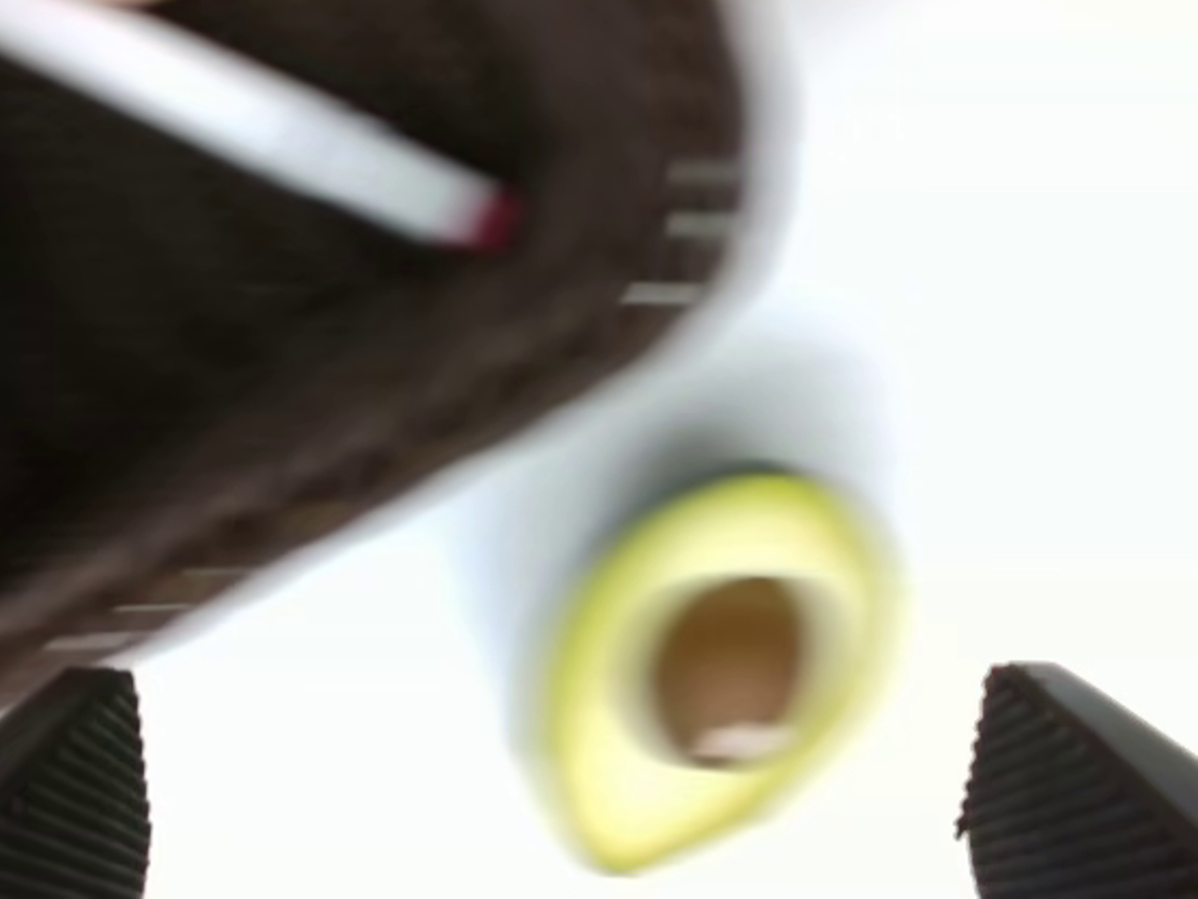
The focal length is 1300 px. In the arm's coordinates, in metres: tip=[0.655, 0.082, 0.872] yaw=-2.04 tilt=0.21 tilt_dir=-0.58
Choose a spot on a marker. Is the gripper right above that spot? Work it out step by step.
Marker: pixel (188, 87)
Spot straight below the gripper: (520, 390)
Offset right in the image: about -0.062 m
Offset up in the image: about 0.062 m
Image right, in the arm's axes = (cos(yaw), sin(yaw)) = (cos(-2.04), sin(-2.04)) = (-0.452, -0.892)
Image up, in the arm's axes = (-sin(yaw), cos(yaw)) = (0.892, -0.452)
Move = offset right * image right + offset up * image up = -0.062 * (-0.452, -0.892) + 0.062 * (0.892, -0.452) = (0.083, 0.027) m
Target = tip + move = (0.655, 0.082) + (0.083, 0.027) = (0.738, 0.109) m
Length of the move = sqrt(0.083^2 + 0.027^2) = 0.087 m
Lined up (within 0.02 m)? 0.087 >= 0.02, so no
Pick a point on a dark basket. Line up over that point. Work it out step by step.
Dark basket: pixel (211, 366)
Spot straight below the gripper: (520, 390)
Offset right in the image: about -0.060 m
Offset up in the image: about 0.009 m
Image right, in the arm's axes = (cos(yaw), sin(yaw)) = (cos(-2.04), sin(-2.04)) = (-0.452, -0.892)
Image up, in the arm's axes = (-sin(yaw), cos(yaw)) = (0.892, -0.452)
Move = offset right * image right + offset up * image up = -0.060 * (-0.452, -0.892) + 0.009 * (0.892, -0.452) = (0.035, 0.049) m
Target = tip + move = (0.655, 0.082) + (0.035, 0.049) = (0.690, 0.131) m
Length of the move = sqrt(0.035^2 + 0.049^2) = 0.060 m
Lined up to begin with (within 0.02 m)? 0.060 >= 0.02, so no
